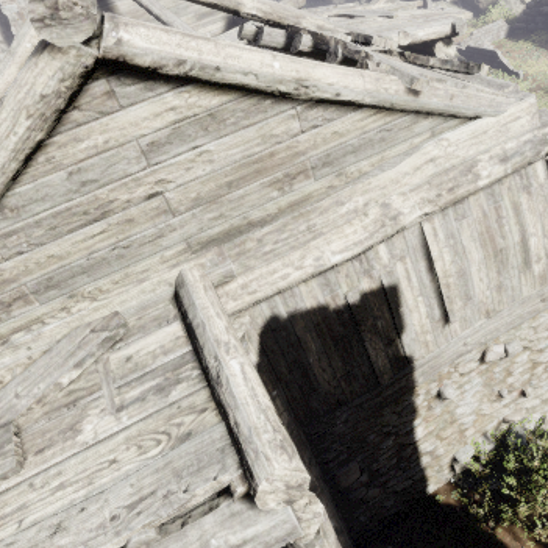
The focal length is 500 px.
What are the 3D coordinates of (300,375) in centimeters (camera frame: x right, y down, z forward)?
(34, 121, 647)

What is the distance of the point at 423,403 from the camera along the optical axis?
750 centimetres

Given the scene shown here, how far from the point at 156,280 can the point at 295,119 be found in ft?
7.07

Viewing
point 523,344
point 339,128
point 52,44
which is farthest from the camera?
point 523,344

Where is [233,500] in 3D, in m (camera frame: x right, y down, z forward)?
(-0.28, 1.59, 3.90)

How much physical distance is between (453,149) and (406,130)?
26.7 inches

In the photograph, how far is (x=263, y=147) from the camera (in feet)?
15.8

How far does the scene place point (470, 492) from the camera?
8.39m

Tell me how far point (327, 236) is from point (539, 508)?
535cm

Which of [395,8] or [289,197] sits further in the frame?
[395,8]

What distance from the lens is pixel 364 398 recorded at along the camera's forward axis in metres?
6.96

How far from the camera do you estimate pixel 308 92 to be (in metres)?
4.50

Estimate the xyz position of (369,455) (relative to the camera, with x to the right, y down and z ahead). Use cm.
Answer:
(138, 253, 761)

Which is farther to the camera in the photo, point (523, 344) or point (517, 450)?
point (517, 450)

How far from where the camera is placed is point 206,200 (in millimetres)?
4967

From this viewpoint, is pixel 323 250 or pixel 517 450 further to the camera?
pixel 517 450

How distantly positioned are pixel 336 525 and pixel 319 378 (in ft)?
7.73

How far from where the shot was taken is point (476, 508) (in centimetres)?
817

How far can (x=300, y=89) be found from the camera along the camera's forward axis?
4.45m

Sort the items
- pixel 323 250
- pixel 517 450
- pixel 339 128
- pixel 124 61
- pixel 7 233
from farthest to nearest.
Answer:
pixel 517 450, pixel 323 250, pixel 339 128, pixel 7 233, pixel 124 61

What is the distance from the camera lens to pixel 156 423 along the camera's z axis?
437 cm

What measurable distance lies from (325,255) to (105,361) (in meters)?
2.47

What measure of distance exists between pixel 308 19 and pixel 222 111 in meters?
5.38
